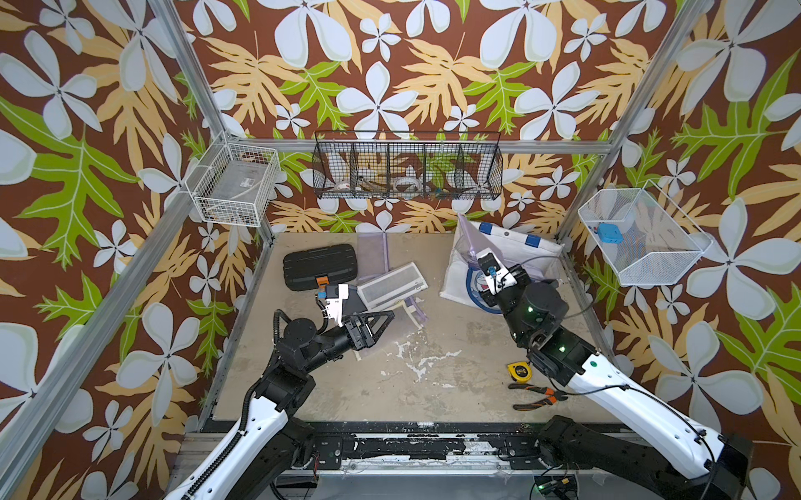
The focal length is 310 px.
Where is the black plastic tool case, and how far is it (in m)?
(323, 267), 1.071 m
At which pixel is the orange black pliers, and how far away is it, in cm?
(551, 396), 84.2 cm
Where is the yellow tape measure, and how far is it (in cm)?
(517, 374), 85.4 cm
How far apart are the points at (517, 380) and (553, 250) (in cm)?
38.7
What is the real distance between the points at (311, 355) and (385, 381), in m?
0.37
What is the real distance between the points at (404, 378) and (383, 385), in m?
0.06
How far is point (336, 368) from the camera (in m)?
0.90
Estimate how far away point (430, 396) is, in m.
0.85
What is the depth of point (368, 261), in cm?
114.8
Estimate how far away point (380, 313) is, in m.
0.62
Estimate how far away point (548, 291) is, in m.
0.51
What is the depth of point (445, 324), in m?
0.99
